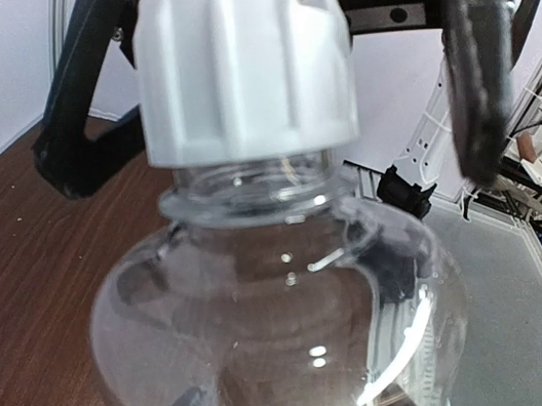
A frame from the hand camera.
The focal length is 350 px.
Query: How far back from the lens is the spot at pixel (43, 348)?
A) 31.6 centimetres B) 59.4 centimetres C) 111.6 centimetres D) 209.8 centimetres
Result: A)
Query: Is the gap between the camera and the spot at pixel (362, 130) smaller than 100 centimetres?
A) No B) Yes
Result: B)
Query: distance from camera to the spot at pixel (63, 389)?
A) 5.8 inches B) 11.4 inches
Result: B)
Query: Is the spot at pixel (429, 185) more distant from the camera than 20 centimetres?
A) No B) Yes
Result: B)
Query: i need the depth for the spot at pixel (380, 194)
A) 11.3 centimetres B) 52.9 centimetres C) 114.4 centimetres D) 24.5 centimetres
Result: B)
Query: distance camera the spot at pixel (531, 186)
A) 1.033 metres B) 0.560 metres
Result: A)
